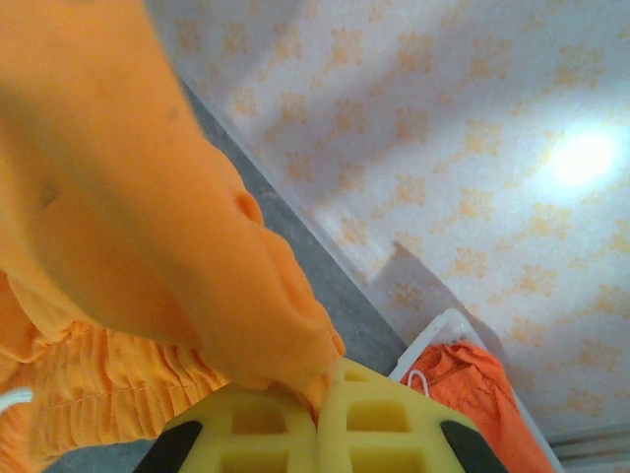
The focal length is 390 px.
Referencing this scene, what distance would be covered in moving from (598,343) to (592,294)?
3.25 inches

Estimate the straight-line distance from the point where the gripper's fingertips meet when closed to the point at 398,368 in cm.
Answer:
37.9

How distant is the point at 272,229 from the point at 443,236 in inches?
10.24

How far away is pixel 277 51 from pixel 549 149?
0.403m

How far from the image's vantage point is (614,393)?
567 millimetres

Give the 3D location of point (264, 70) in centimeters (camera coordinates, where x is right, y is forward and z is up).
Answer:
(-8.6, 59.9, 25.4)

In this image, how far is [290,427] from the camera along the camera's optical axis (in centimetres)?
6.3

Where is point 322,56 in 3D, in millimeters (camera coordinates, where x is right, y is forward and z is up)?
(5, 552, 254)

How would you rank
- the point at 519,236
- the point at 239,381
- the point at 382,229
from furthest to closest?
the point at 382,229, the point at 519,236, the point at 239,381

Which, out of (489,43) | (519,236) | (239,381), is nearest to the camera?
(239,381)

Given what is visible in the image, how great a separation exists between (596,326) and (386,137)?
401 millimetres

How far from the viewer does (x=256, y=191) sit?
602mm

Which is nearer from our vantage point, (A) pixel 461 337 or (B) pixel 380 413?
(B) pixel 380 413

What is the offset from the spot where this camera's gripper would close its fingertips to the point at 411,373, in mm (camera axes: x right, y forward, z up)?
(137, 472, -172)

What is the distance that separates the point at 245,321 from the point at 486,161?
518mm

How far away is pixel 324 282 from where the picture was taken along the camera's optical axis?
59.5 cm

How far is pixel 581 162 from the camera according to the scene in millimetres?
465

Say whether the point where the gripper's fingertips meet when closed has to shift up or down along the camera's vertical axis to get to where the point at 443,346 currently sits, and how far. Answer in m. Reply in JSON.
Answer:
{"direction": "down", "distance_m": 0.139}

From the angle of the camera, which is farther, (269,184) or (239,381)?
(269,184)

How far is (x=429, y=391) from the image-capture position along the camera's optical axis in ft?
1.814

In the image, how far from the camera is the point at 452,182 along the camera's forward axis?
54.6cm

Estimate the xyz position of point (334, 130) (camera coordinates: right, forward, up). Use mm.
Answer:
(23, 591, 157)

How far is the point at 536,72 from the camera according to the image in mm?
448

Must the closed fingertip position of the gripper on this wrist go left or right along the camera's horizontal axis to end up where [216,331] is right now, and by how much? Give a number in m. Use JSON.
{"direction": "left", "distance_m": 0.018}

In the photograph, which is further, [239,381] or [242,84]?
[242,84]

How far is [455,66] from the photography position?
48.3 centimetres

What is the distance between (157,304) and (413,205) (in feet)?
1.786
